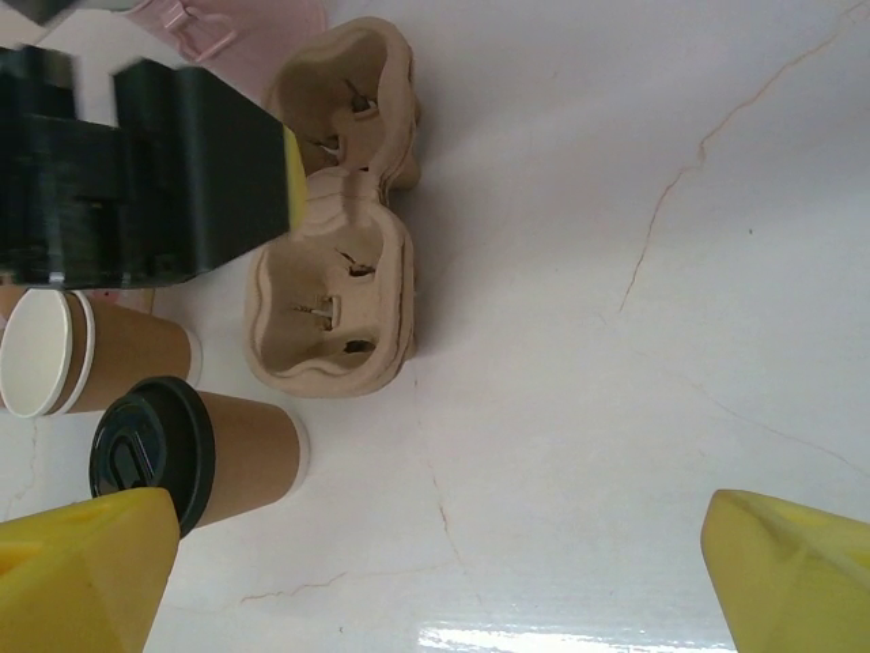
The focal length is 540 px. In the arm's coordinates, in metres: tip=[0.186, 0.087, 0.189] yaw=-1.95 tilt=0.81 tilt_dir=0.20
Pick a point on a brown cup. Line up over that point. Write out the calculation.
Brown cup: pixel (227, 455)
Where the gripper would land: (632, 460)
Gap right in the picture: about -0.193 m
Gap up in the picture: about 0.000 m
Picture right, in the arm's axes = (cos(yaw), sin(yaw)) = (cos(-1.95), sin(-1.95)) = (-0.370, -0.929)
Picture up, in the arm's axes = (-sin(yaw), cos(yaw)) = (0.929, -0.370)
Move = gap right * picture right + gap up * picture up = -0.193 * (-0.370, -0.929) + 0.000 * (0.929, -0.370) = (0.071, 0.179) m
Goal = tip + move = (0.186, 0.087) + (0.071, 0.179) = (0.257, 0.266) m
Length of the move = sqrt(0.071^2 + 0.179^2) = 0.193 m
Lined up already (within 0.02 m)? 0.193 >= 0.02, so no
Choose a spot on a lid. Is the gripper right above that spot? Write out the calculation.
Lid: pixel (155, 436)
Where the gripper would land: (632, 460)
Gap right in the picture: about -0.207 m
Gap up in the picture: about 0.009 m
Picture right, in the arm's axes = (cos(yaw), sin(yaw)) = (cos(-1.95), sin(-1.95)) = (-0.370, -0.929)
Picture up, in the arm's axes = (-sin(yaw), cos(yaw)) = (0.929, -0.370)
Move = gap right * picture right + gap up * picture up = -0.207 * (-0.370, -0.929) + 0.009 * (0.929, -0.370) = (0.085, 0.189) m
Goal = tip + move = (0.186, 0.087) + (0.085, 0.189) = (0.271, 0.276) m
Length of the move = sqrt(0.085^2 + 0.189^2) = 0.207 m
Lined up (within 0.02 m)? 0.207 >= 0.02, so no
